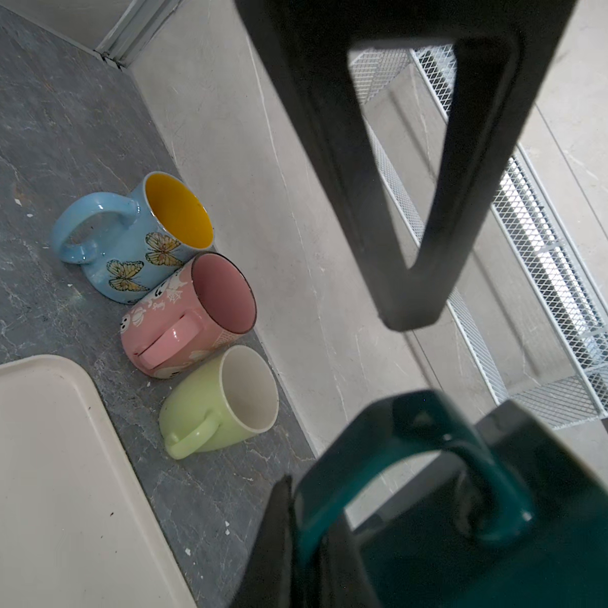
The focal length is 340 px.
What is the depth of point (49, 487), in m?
0.250
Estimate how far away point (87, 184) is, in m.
0.404
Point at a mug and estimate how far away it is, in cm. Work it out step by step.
Pixel: (161, 229)
Endpoints: (83, 268), (188, 190)
Size in pixels = sqrt((188 - 83)^2 + (268 - 190)^2) = 131 px
Physical size ≈ 12.6 cm
Depth = focal length * physical size / size in pixels = 340 * 12.6 / 131 = 32.7 cm
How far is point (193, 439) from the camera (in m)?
0.270
